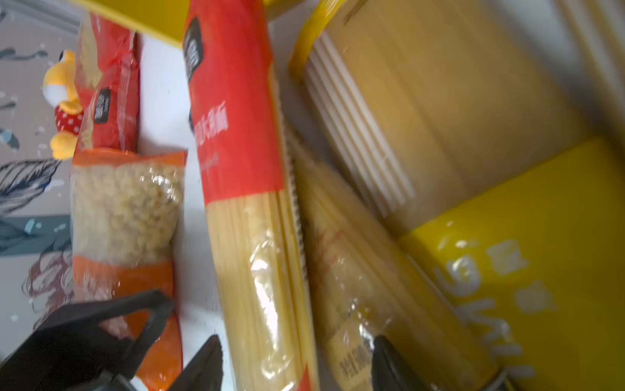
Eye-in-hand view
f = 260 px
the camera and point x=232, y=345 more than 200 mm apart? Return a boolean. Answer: false
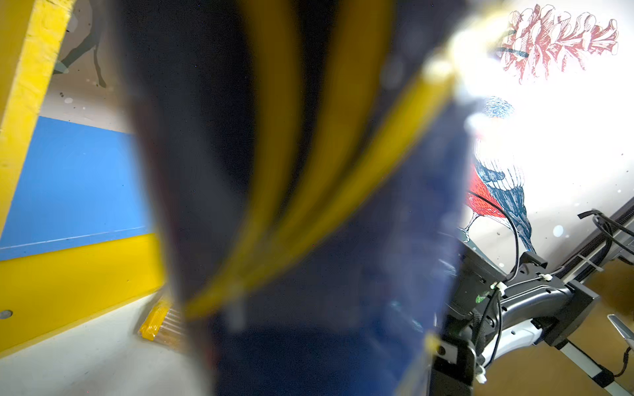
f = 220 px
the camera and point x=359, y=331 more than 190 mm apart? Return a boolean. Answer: false
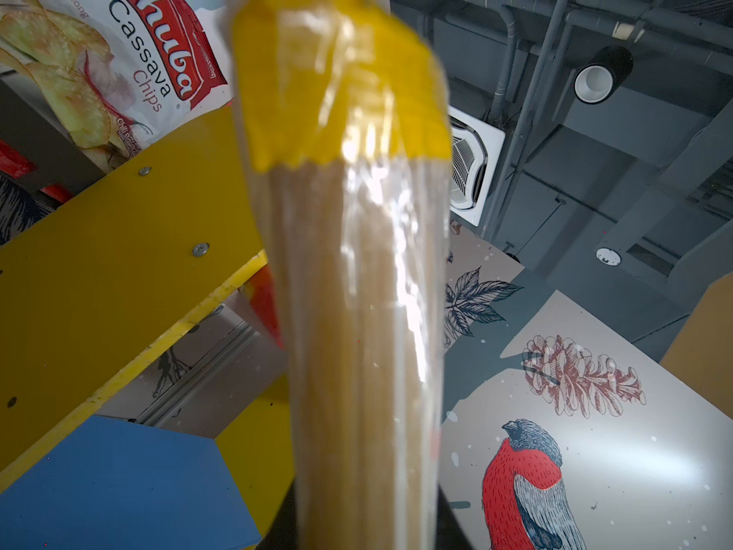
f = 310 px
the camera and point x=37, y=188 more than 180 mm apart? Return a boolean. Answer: true
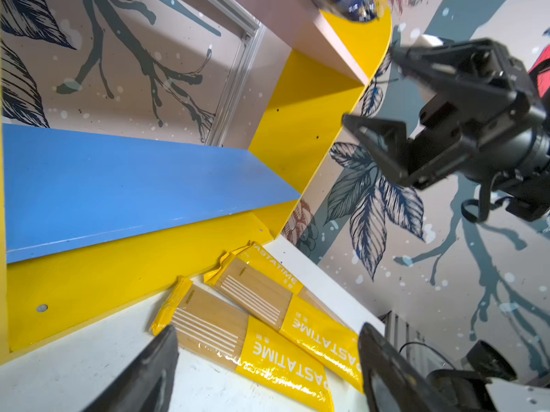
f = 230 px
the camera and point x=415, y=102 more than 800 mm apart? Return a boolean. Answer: false
